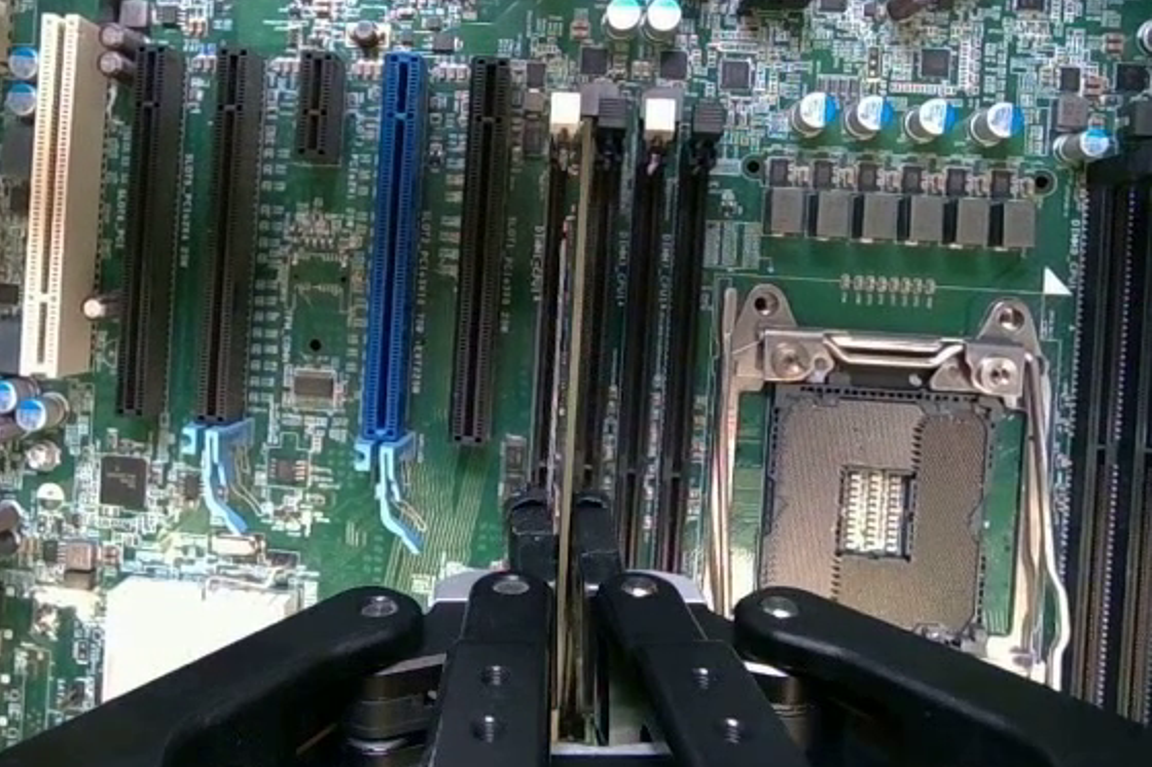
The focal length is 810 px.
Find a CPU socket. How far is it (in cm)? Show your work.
Position in the image: (875, 490)
Edges: (713, 471), (1050, 491)
Apparent size = √((1050 - 713)² + (491 - 471)²) = 338 px
Physical size ≈ 7.5 cm
Depth = focal length · physical size / apparent size = 810 · 7.5 / 338 = 18.0 cm
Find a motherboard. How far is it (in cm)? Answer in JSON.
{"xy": [307, 350], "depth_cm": 19.9}
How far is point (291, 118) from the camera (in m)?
0.199
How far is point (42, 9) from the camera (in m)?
0.203
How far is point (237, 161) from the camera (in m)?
0.193
